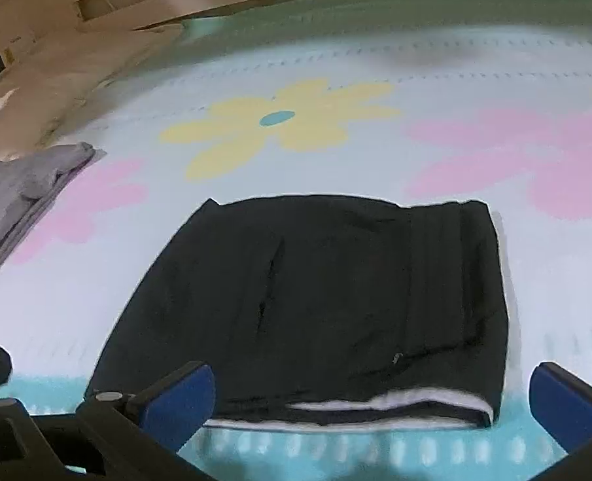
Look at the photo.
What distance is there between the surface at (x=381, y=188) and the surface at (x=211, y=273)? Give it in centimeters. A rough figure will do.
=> The distance of the surface at (x=381, y=188) from the surface at (x=211, y=273) is about 19 cm.
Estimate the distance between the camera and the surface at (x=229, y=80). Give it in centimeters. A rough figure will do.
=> The range from the camera to the surface at (x=229, y=80) is 84 cm.
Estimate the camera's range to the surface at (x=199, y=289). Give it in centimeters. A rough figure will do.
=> In this image, the depth of the surface at (x=199, y=289) is roughly 39 cm.
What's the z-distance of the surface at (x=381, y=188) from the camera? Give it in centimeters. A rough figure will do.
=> From the look of it, the surface at (x=381, y=188) is 48 cm from the camera.
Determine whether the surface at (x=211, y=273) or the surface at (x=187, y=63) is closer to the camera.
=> Of the two, the surface at (x=211, y=273) and the surface at (x=187, y=63), the one nearest the camera is the surface at (x=211, y=273).
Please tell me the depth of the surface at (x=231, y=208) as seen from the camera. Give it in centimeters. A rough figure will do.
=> The estimated depth of the surface at (x=231, y=208) from the camera is 47 cm.
